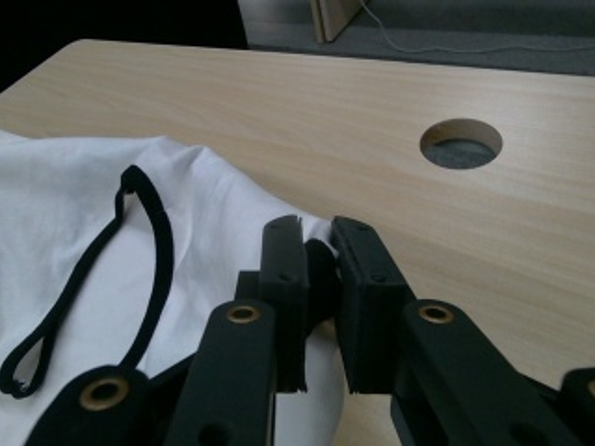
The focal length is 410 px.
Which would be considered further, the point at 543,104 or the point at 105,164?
the point at 543,104

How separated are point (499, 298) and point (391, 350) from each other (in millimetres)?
146

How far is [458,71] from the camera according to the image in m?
0.318

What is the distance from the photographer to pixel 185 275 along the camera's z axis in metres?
0.212

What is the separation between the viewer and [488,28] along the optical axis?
1.529m

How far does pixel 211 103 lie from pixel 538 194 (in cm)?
27.1

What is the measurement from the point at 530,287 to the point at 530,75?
0.578ft

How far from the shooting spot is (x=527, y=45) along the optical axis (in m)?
1.415

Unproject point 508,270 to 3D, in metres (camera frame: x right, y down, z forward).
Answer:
(0.106, 0.024, 0.209)

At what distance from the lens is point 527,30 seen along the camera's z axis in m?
1.470

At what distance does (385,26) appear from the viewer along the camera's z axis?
169.8 cm

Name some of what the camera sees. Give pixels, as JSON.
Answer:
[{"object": "white fabric", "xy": [71, 196]}]

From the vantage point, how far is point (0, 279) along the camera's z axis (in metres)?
0.243

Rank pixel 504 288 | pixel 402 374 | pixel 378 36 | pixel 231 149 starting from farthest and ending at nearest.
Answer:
pixel 378 36 > pixel 231 149 > pixel 504 288 > pixel 402 374

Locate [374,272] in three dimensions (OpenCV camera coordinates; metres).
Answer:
(0.015, 0.010, 0.081)

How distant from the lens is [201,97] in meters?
0.378

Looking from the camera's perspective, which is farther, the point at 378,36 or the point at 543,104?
the point at 378,36

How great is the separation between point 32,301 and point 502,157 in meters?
0.304
